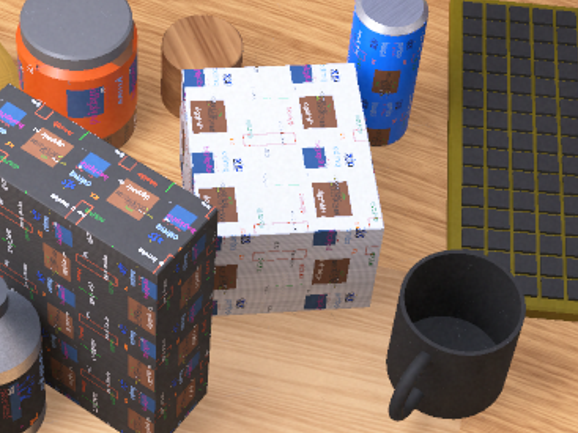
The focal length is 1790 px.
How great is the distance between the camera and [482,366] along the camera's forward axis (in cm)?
117.1

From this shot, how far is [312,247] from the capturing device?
1.204 m

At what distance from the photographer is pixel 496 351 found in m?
1.163

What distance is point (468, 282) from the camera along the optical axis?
123.1cm

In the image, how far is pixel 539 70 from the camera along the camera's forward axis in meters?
1.396

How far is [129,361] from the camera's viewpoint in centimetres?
111.7

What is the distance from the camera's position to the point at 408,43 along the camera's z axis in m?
1.266
